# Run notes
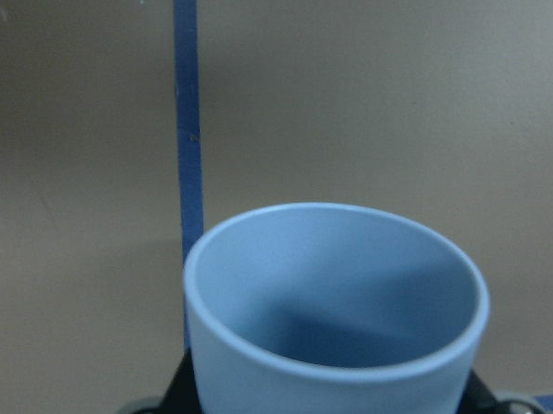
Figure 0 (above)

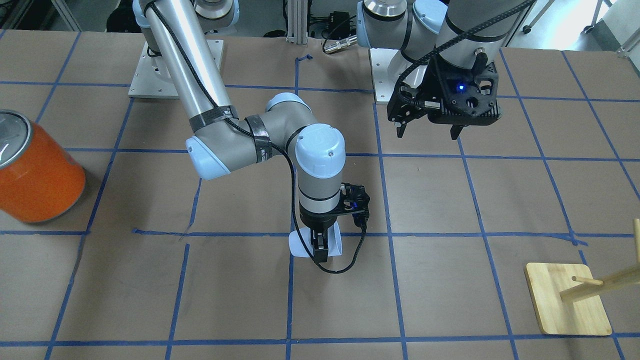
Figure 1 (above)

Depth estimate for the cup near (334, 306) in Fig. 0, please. 15.0 cm.
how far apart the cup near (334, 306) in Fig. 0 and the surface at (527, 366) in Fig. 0 13.8 cm.
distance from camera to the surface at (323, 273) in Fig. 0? 15.0 cm.
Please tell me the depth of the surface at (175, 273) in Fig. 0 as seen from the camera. 19.6 cm.
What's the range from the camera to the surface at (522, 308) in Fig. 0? 21.9 cm.
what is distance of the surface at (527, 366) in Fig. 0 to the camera 21.9 cm.
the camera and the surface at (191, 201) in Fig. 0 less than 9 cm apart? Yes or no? No.
